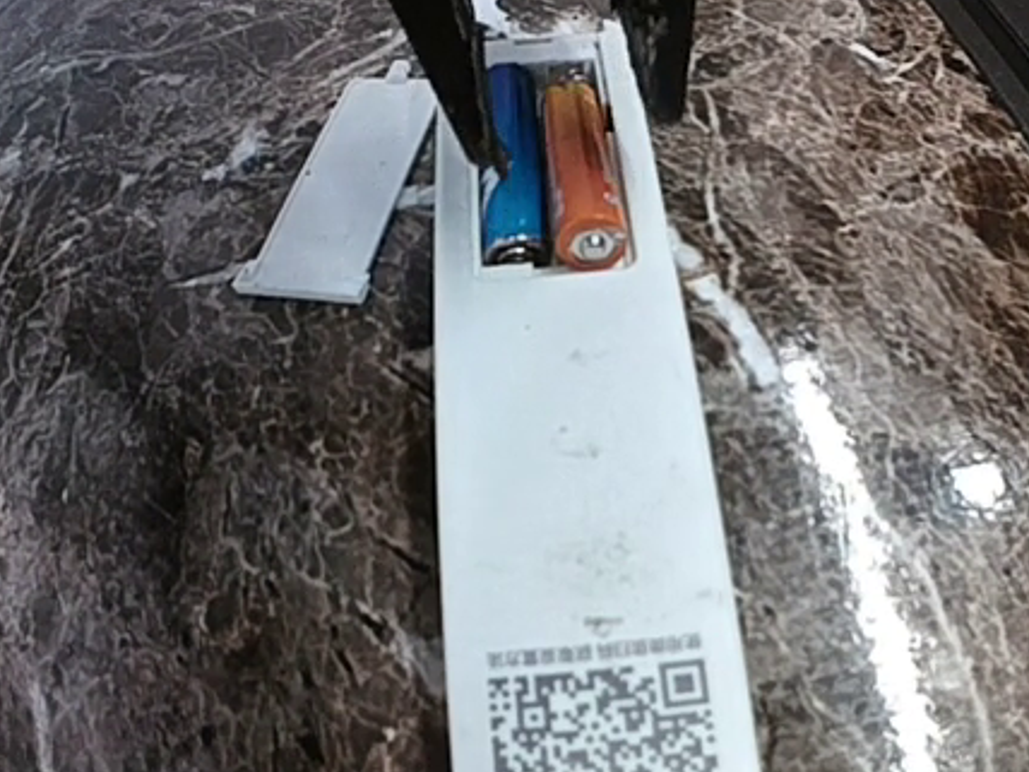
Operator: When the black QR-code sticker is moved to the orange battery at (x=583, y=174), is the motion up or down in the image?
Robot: Up
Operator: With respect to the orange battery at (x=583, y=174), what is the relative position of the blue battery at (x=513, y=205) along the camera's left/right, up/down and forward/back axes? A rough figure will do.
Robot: Left 0.01 meters, then down 0.00 meters, then back 0.00 meters
